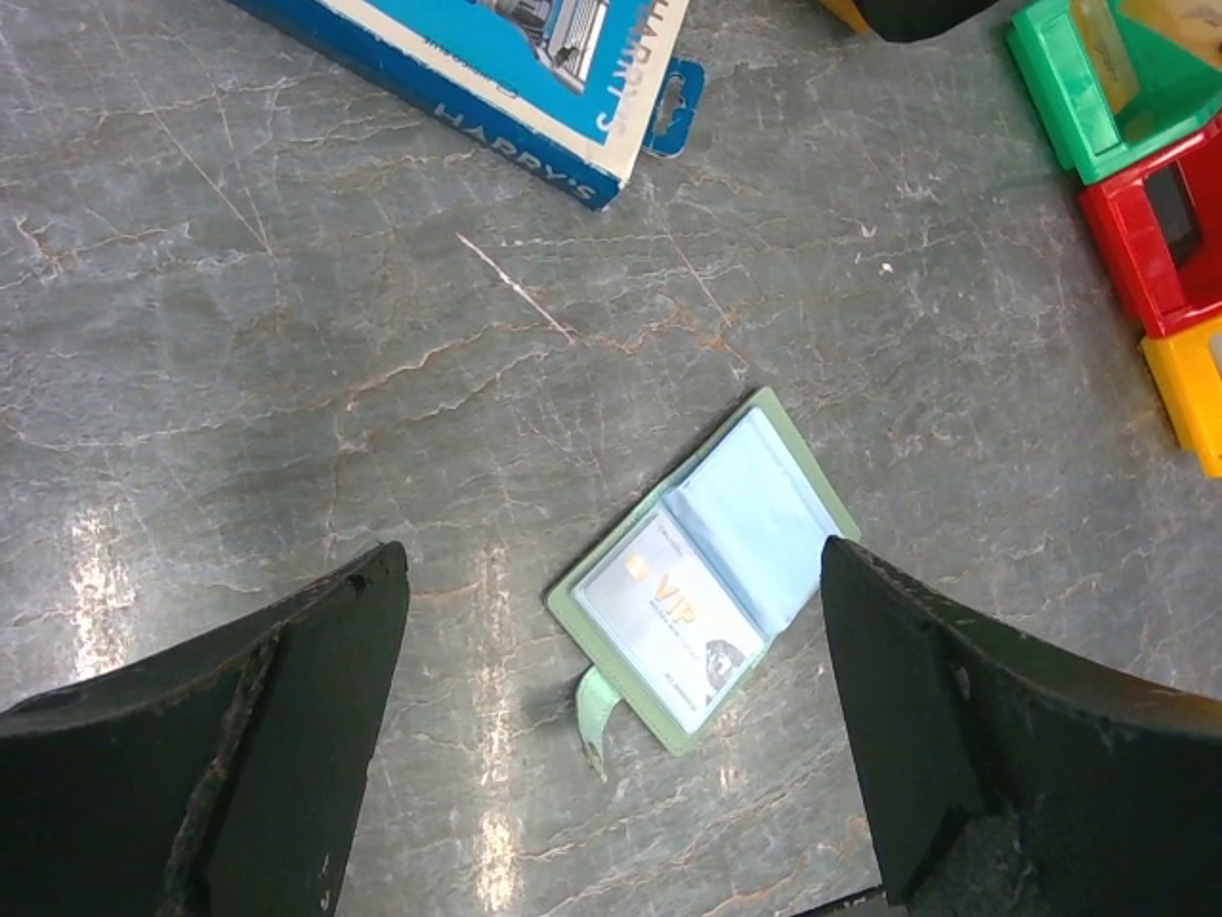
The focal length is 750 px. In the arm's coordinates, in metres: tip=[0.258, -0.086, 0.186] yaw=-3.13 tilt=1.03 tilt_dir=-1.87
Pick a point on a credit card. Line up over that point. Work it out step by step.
Credit card: pixel (655, 597)
Spot straight below the gripper: (421, 543)
Error right in the image: about 0.106 m
Error up in the image: about -0.026 m
Image right, in the arm's axes = (cos(yaw), sin(yaw)) = (cos(-3.13), sin(-3.13)) = (-1.000, -0.012)
Image up, in the arm's axes = (-sin(yaw), cos(yaw)) = (0.012, -1.000)
Move = error right * image right + error up * image up = 0.106 * (-1.000, -0.012) + (-0.026) * (0.012, -1.000) = (-0.106, 0.025) m
Goal = tip + move = (0.258, -0.086) + (-0.106, 0.025) = (0.152, -0.061) m
Length of the move = sqrt((-0.106)^2 + 0.025^2) = 0.109 m
Lined up to begin with (within 0.02 m)? 0.109 >= 0.02, so no
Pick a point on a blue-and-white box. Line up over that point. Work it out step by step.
Blue-and-white box: pixel (554, 81)
Spot straight below the gripper: (421, 543)
Error right in the image: about 0.043 m
Error up in the image: about 0.192 m
Image right, in the arm's axes = (cos(yaw), sin(yaw)) = (cos(-3.13), sin(-3.13)) = (-1.000, -0.012)
Image up, in the arm's axes = (-sin(yaw), cos(yaw)) = (0.012, -1.000)
Move = error right * image right + error up * image up = 0.043 * (-1.000, -0.012) + 0.192 * (0.012, -1.000) = (-0.041, -0.193) m
Goal = tip + move = (0.258, -0.086) + (-0.041, -0.193) = (0.217, -0.279) m
Length of the move = sqrt((-0.041)^2 + (-0.193)^2) = 0.197 m
Lined up to begin with (within 0.02 m)? 0.197 >= 0.02, so no
